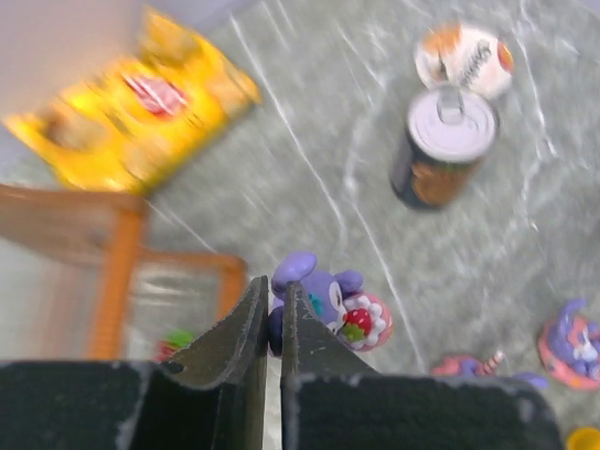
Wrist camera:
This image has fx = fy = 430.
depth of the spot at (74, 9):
17.0 inches
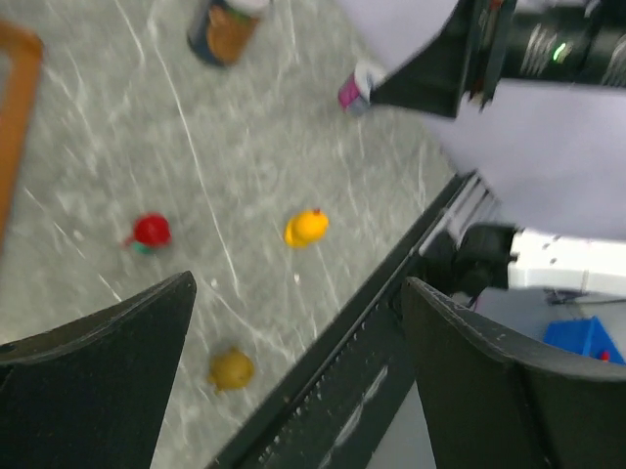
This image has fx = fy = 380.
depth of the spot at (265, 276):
18.2 inches
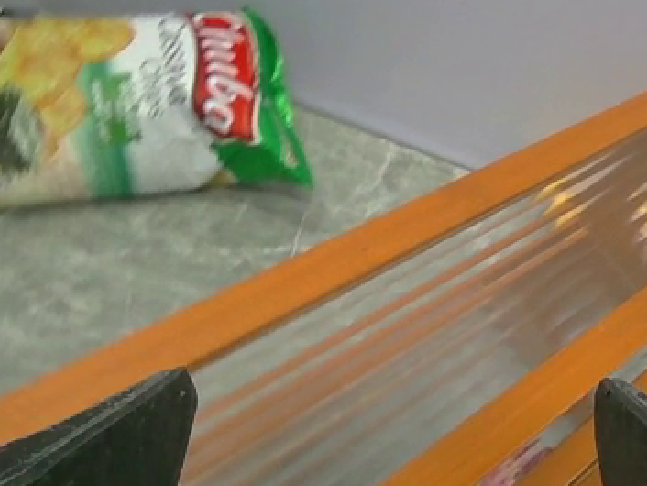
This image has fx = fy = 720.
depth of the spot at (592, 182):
13.3 inches
